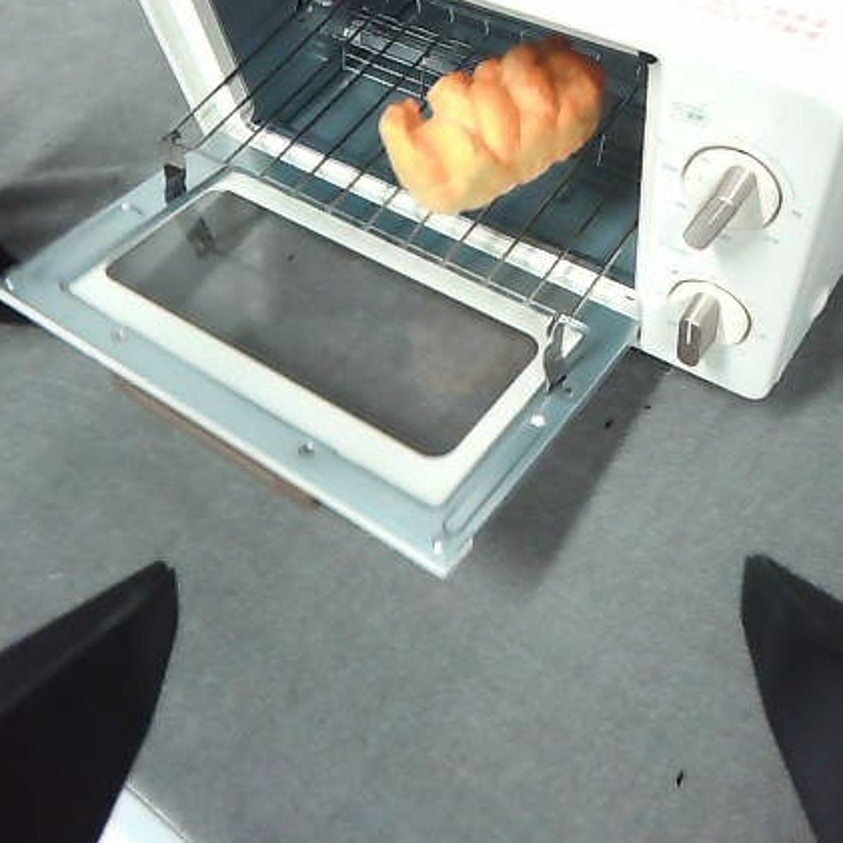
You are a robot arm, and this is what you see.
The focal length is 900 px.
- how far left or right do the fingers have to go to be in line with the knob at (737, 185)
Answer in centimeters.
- Right 9.5 cm.
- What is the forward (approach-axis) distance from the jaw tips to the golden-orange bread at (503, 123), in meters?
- 0.282 m.
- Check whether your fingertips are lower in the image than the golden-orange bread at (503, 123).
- Yes.
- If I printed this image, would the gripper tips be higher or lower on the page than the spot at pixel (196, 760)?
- Higher.
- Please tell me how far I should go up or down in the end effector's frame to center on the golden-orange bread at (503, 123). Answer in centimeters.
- Up 3.3 cm.
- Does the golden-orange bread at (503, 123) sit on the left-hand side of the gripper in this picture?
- No.
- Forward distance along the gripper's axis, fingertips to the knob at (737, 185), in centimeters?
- 20.9 cm.
